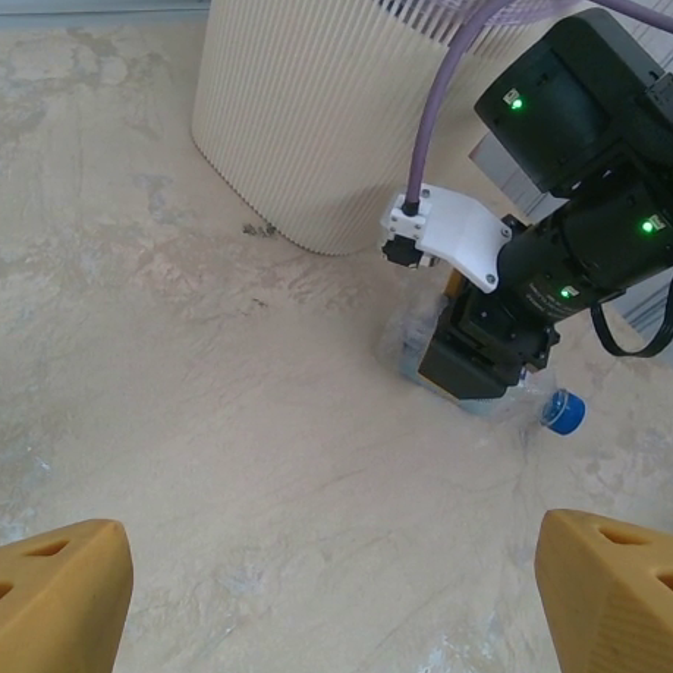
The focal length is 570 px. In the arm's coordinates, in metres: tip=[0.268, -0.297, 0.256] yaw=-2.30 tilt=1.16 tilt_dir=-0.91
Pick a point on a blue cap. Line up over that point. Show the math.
Blue cap: pixel (565, 411)
Going straight down, the gripper lands: below the picture
Gap right in the picture: about 0.274 m
Gap up in the picture: about 0.189 m
Picture right, in the arm's axes = (cos(yaw), sin(yaw)) = (cos(-2.30), sin(-2.30)) = (-0.666, -0.746)
Picture up, in the arm's axes = (-sin(yaw), cos(yaw)) = (0.746, -0.666)
Move = gap right * picture right + gap up * picture up = 0.274 * (-0.666, -0.746) + 0.189 * (0.746, -0.666) = (-0.041, -0.330) m
Goal = tip + move = (0.268, -0.297) + (-0.041, -0.330) = (0.227, -0.627) m
Length of the move = sqrt((-0.041)^2 + (-0.330)^2) = 0.333 m
Lined up already (within 0.02 m)? 0.333 >= 0.02, so no
